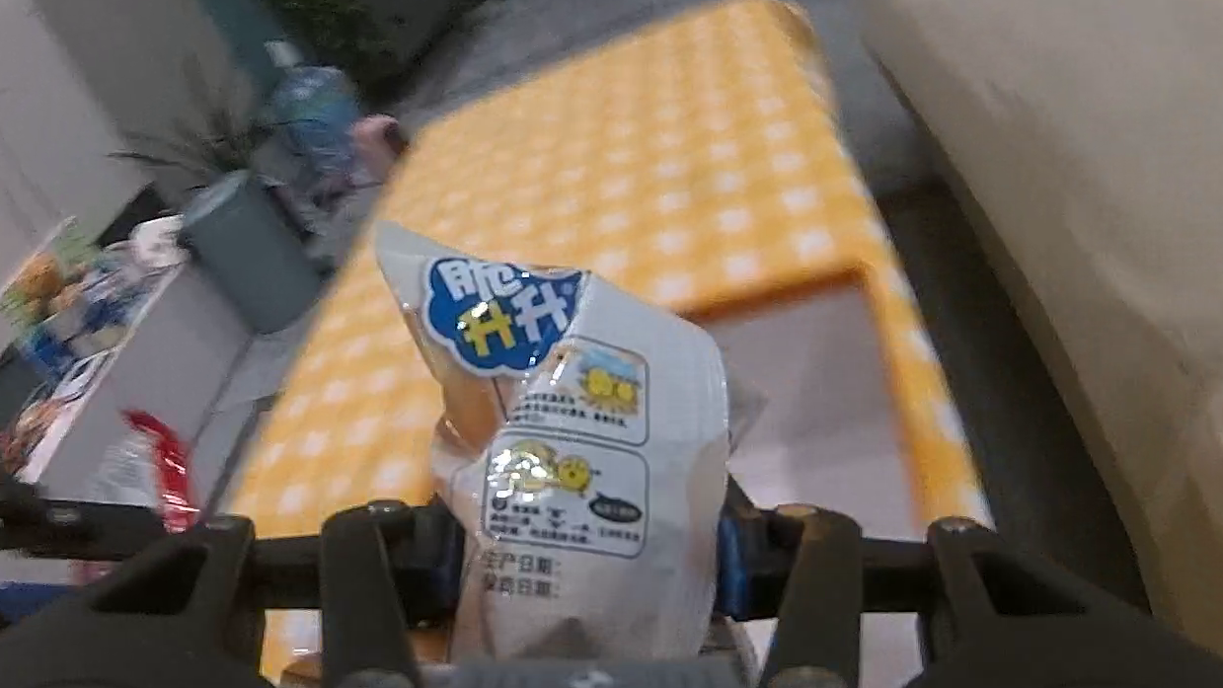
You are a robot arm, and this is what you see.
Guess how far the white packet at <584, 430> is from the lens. 11.4 cm
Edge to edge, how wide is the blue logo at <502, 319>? 2.6 cm
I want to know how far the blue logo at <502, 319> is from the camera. 13.2 cm
